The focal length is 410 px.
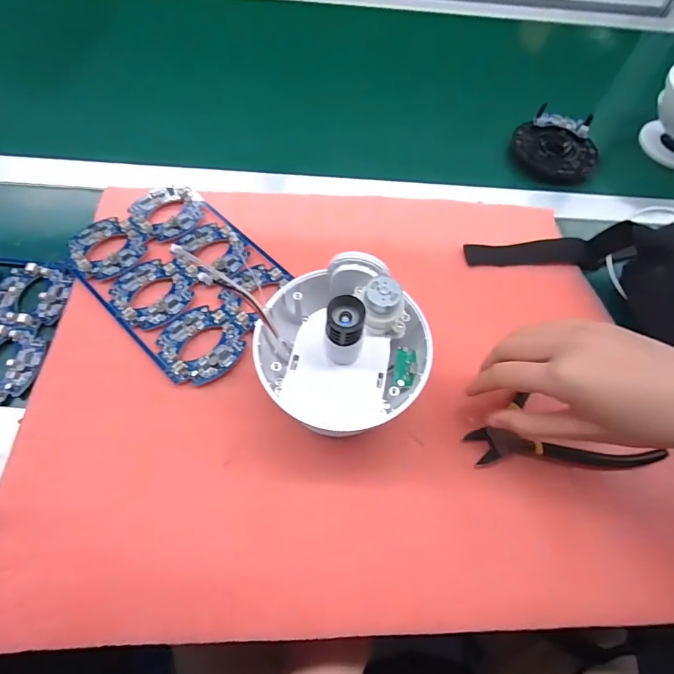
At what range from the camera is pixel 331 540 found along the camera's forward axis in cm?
29.5

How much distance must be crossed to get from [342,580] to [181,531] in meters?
0.117

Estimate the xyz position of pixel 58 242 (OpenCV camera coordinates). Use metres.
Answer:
(-0.275, -0.093, 0.410)

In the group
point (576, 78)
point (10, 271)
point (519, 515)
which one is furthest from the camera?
point (576, 78)

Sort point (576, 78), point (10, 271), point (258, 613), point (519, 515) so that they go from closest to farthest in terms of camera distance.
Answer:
1. point (258, 613)
2. point (519, 515)
3. point (10, 271)
4. point (576, 78)

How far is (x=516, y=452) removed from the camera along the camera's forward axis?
32.0 cm

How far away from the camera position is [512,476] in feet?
1.033

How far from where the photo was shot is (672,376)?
0.240m

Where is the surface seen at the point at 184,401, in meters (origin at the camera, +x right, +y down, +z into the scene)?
(-0.121, 0.051, 0.328)

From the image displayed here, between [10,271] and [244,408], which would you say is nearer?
[244,408]

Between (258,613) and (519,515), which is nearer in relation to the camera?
(258,613)

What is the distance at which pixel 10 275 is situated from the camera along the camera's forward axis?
1.242 feet

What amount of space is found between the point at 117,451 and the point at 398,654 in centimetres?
44.7

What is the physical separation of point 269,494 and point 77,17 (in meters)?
1.280

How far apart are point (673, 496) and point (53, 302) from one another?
53.3 centimetres

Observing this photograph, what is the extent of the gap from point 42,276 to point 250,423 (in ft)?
0.800

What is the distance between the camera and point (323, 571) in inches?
11.29

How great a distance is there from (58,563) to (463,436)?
297 mm

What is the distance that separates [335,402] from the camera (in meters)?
0.265

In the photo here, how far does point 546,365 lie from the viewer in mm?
252

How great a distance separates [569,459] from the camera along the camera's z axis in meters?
0.322

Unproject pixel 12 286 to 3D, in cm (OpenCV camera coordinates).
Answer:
(-29.1, -4.5, 37.1)

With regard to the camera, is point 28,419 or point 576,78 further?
point 576,78
